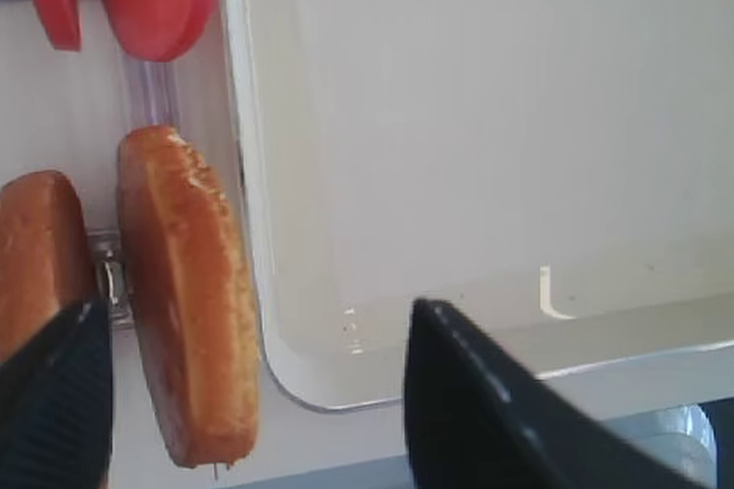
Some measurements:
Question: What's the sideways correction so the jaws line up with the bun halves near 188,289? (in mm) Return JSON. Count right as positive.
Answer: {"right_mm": -16}

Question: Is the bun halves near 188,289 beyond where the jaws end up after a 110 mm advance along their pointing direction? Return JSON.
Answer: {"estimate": false}

